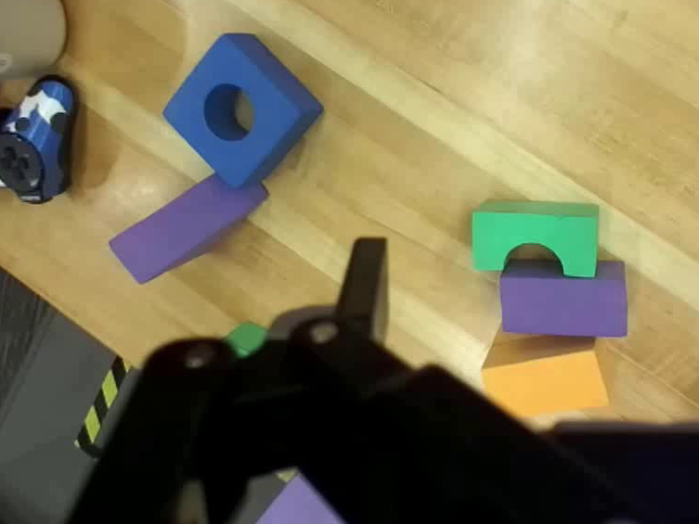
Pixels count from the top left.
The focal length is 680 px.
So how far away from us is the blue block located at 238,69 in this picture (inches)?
17.6 inches
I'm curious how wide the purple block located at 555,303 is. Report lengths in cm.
3.8 centimetres
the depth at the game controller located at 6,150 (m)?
0.500 metres
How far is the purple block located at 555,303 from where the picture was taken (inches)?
16.7 inches
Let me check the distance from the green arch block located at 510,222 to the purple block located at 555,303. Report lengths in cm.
5.8 centimetres
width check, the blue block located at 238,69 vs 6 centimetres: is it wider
Yes
